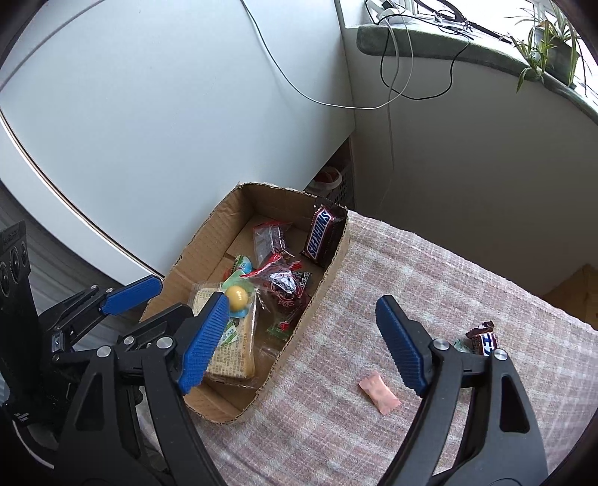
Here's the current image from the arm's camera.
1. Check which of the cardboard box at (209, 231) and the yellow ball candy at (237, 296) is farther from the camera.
The cardboard box.
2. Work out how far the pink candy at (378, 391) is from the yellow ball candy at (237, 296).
About 17.4 cm.
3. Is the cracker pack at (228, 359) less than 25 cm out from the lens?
Yes.
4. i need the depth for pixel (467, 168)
About 46.3 cm.
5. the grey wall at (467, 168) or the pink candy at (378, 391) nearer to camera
The pink candy.
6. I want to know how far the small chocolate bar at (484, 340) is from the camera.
About 16.0 cm.
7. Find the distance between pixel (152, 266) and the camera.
About 28.2 cm.
